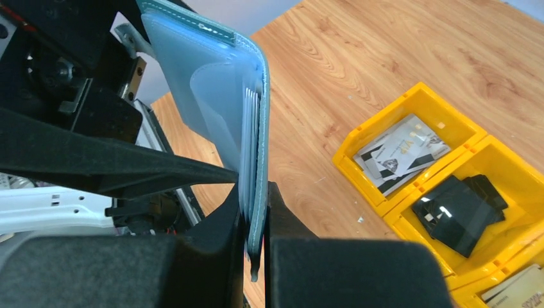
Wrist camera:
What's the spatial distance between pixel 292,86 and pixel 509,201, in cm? 41 cm.
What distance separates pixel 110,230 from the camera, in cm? 40 cm.
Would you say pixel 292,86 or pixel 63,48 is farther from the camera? Pixel 292,86.
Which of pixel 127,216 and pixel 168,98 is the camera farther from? Pixel 168,98.
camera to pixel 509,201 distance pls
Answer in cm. 40 cm.
